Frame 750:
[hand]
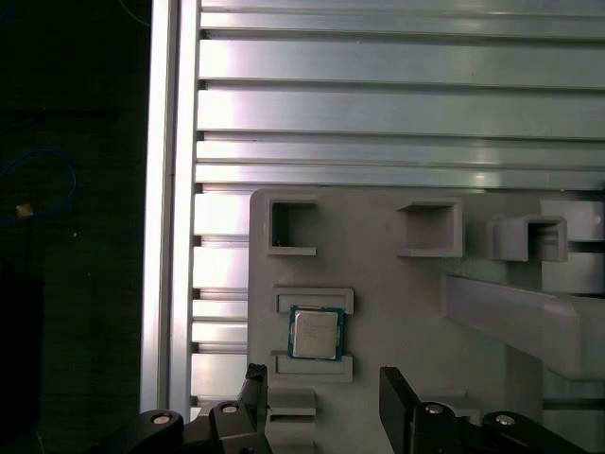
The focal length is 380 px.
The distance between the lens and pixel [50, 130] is 113.6 cm.
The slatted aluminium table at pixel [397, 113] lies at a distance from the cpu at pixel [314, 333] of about 17.5 cm.
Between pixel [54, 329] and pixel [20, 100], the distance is 70.7 cm.
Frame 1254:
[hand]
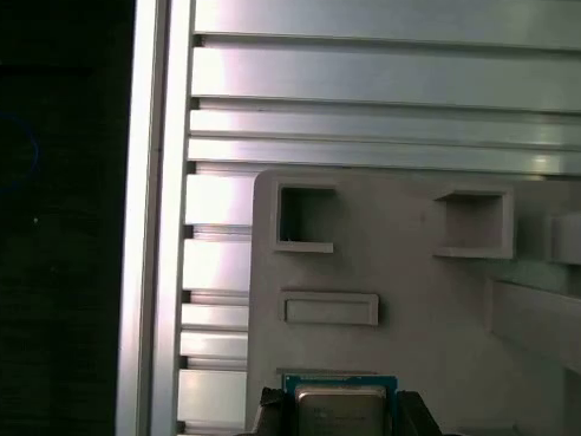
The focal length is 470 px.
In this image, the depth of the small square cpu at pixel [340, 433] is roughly 14.3 cm.
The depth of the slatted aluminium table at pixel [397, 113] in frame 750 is 28.6 cm.
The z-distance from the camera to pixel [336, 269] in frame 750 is 27.4 cm.
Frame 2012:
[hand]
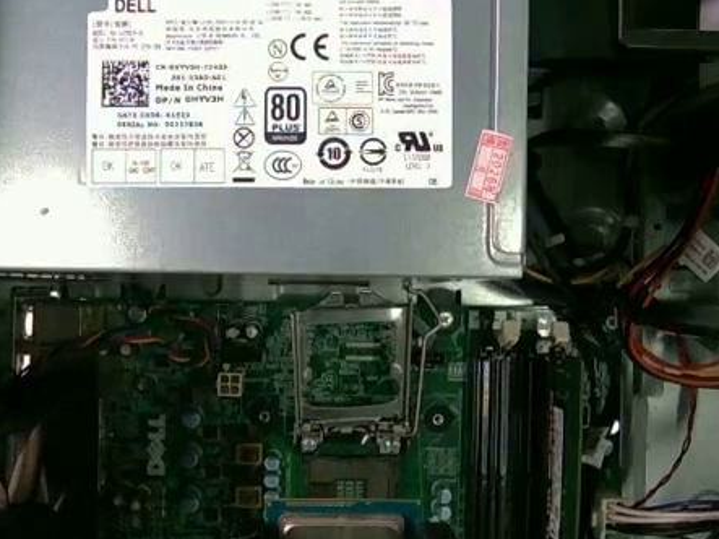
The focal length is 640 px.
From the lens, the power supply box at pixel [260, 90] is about 13.6 cm away.
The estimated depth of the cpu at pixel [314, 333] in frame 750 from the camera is 25.9 cm.
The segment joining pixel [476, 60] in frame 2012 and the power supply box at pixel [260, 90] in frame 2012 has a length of 4.6 cm.
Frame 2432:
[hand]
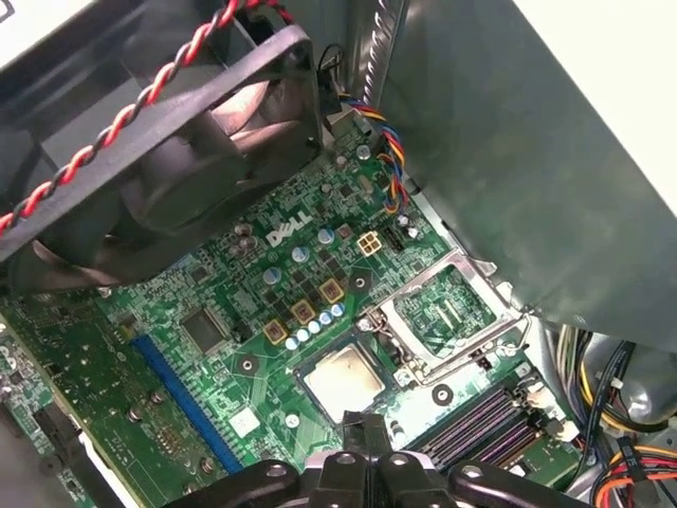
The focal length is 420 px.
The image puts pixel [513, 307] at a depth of 20.4 cm.
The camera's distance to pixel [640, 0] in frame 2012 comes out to 14.7 cm.
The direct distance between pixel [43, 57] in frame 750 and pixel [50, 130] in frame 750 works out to 22.8 cm.
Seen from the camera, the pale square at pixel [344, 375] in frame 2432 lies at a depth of 22.0 cm.
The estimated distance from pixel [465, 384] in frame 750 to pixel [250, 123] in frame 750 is 25.2 cm.
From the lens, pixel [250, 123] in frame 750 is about 28.5 cm away.
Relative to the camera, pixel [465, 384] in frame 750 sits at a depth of 27.3 cm.
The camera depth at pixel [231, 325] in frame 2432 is 22.6 cm.
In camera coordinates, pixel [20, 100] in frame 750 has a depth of 113.6 cm.
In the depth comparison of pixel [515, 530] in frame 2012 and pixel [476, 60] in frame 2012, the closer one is pixel [476, 60] in frame 2012.
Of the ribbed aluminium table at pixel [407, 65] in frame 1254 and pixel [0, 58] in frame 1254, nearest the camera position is the ribbed aluminium table at pixel [407, 65] in frame 1254.
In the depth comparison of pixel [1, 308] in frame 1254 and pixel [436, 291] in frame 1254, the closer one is pixel [436, 291] in frame 1254.
